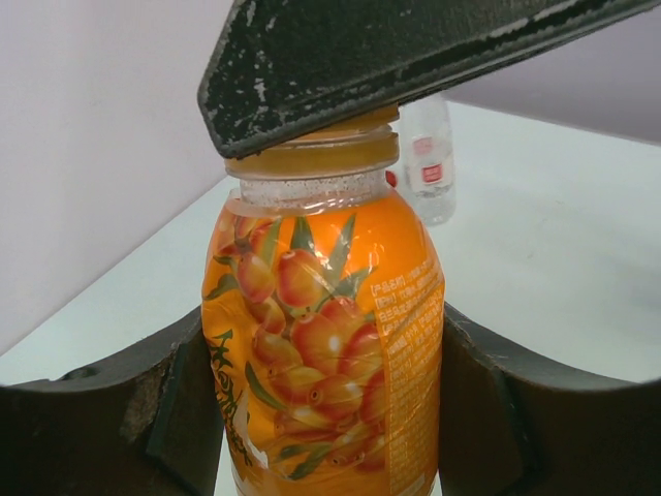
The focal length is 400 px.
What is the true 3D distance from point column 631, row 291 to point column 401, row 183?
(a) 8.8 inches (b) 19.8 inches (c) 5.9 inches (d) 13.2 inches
(d)
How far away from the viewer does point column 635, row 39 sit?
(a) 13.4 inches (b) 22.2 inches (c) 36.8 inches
(b)
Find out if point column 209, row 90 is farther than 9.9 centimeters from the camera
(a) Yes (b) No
(b)
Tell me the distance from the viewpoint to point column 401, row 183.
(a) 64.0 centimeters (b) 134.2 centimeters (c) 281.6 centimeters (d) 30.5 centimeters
(a)
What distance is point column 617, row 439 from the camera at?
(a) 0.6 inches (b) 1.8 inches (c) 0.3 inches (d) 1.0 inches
(b)
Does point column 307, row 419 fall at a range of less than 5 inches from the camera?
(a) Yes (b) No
(a)
